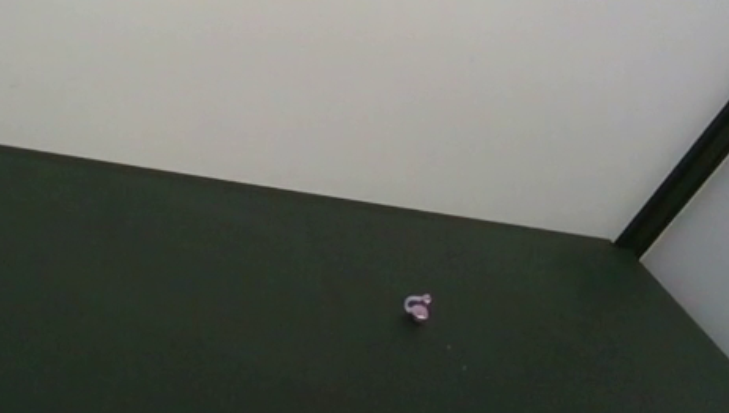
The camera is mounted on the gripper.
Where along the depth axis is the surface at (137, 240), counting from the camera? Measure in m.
0.579 m
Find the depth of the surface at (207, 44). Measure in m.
0.615 m
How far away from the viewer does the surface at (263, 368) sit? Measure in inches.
21.0 in
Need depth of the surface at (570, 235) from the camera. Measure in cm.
95.6 cm
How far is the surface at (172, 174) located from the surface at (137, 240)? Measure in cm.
11.6 cm
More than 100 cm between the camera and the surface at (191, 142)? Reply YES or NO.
NO
